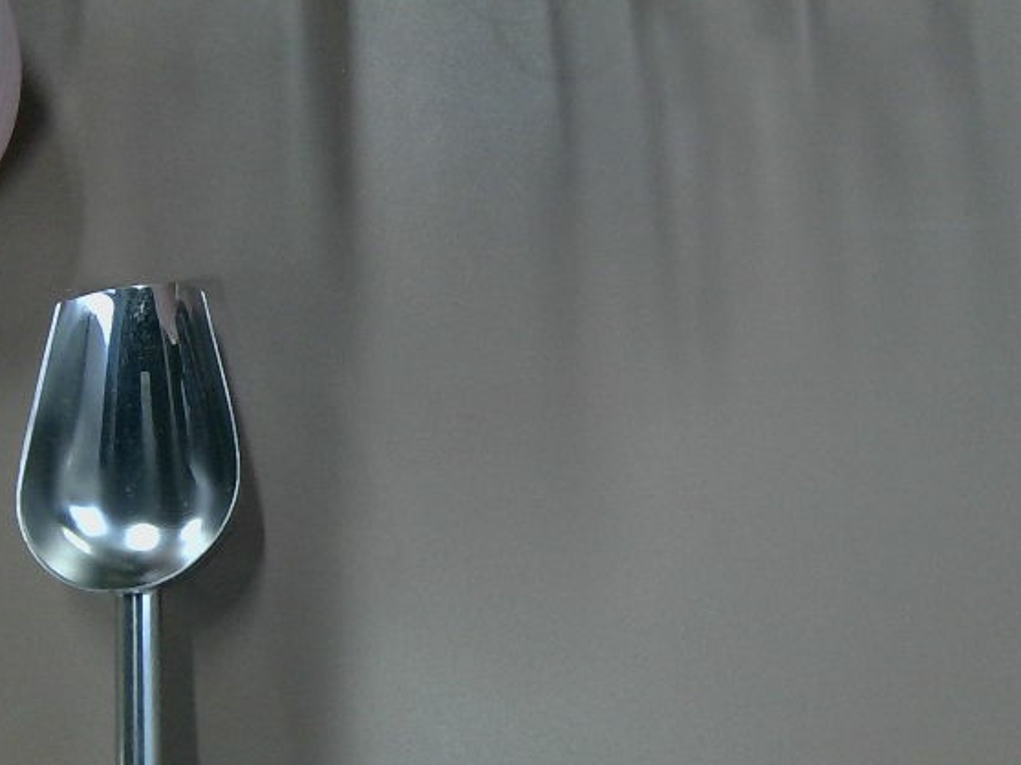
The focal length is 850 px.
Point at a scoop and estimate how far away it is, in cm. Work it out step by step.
Position in the image: (130, 449)
Edges: (20, 526), (193, 565)
Span in the image = sqrt((193 - 20)**2 + (565 - 526)**2) = 177 px
Real span ~ 7.5 cm
Distance = focal length * real span / span in the image = 850 * 7.5 / 177 = 36.0 cm
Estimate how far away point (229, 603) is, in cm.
40.1
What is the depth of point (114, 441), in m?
0.380
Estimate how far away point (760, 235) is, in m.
0.410
